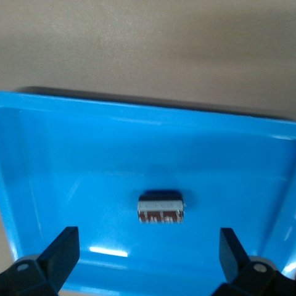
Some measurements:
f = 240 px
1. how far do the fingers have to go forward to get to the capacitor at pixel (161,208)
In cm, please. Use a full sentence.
Counting only the direction the gripper points, the capacitor at pixel (161,208) is ahead of the jaw tips by 8.5 cm.
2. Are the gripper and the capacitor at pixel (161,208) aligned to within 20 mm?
yes
